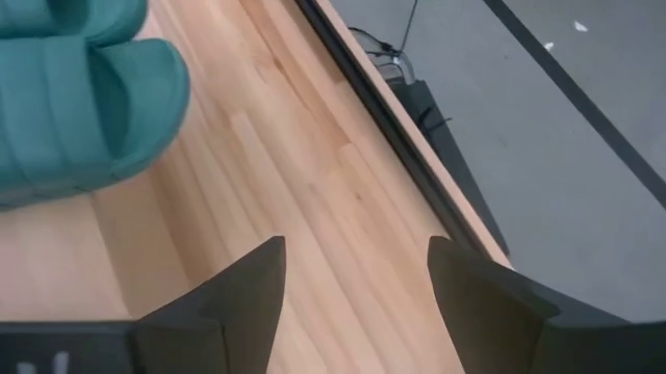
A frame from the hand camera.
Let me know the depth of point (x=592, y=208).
127.1 centimetres.
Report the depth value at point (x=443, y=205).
37.7 centimetres.
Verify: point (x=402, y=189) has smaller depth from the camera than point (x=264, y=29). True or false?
True.
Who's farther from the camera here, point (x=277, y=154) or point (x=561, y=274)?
Point (x=561, y=274).
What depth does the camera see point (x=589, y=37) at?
148.6 centimetres.
